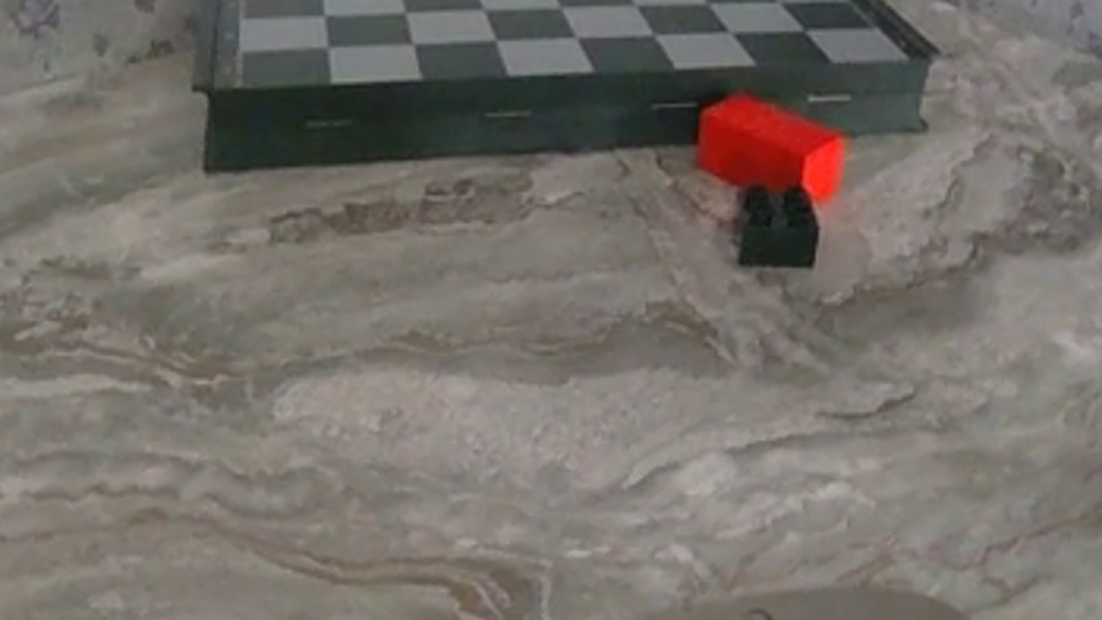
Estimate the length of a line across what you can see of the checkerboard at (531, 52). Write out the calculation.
Actual span ≈ 35.1 cm
Endpoints: (202, 57), (929, 48)
Span in pixels = sqrt((929 - 202)^2 + (57 - 48)^2) = 727 px
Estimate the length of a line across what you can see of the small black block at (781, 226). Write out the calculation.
Actual span ≈ 3.3 cm
Endpoints: (738, 226), (817, 226)
Span in pixels = 817 - 738 = 79 px
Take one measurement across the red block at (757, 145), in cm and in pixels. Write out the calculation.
Actual span ≈ 6.6 cm
Endpoints: (701, 127), (839, 173)
Span in pixels = sqrt((839 - 701)^2 + (173 - 127)^2) = 145 px
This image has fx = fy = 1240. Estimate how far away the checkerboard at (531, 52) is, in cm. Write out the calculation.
Distance = focal length * actual span / span in pixels = 1240 * 35.1 / 727 = 59.9 cm
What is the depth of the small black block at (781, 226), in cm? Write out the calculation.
Distance = focal length * actual span / span in pixels = 1240 * 3.3 / 79 = 51.8 cm
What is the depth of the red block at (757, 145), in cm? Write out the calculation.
Distance = focal length * actual span / span in pixels = 1240 * 6.6 / 145 = 56.4 cm
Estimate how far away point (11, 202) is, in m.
0.524
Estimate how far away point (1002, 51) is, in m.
0.731
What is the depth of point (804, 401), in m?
0.442
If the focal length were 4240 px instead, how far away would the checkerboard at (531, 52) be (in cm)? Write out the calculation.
Distance = focal length * actual span / span in pixels = 4240 * 35.1 / 727 = 204.7 cm
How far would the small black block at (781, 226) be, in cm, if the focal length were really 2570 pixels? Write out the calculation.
Distance = focal length * actual span / span in pixels = 2570 * 3.3 / 79 = 107.4 cm
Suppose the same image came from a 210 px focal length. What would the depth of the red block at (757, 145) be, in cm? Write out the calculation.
Distance = focal length * actual span / span in pixels = 210 * 6.6 / 145 = 9.6 cm
